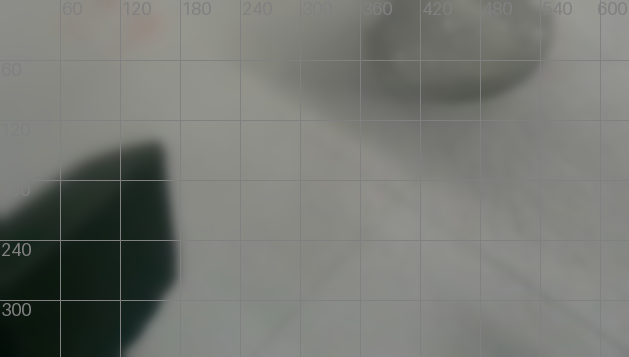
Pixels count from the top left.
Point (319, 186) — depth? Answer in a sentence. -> The depth is 19.2 cm.
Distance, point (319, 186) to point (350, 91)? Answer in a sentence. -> That's roughly 4.3 cm.
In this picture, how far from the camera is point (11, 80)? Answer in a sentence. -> It's about 26.3 cm away.
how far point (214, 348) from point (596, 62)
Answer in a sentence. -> It's about 16.1 cm.
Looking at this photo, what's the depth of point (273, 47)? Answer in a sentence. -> I'd say 23.6 cm.
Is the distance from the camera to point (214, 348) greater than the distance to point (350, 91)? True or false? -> false
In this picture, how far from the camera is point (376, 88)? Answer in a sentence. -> It's about 21.0 cm away.
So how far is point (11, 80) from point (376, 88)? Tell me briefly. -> Estimated: 16.4 cm.
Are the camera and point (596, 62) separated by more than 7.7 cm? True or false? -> true
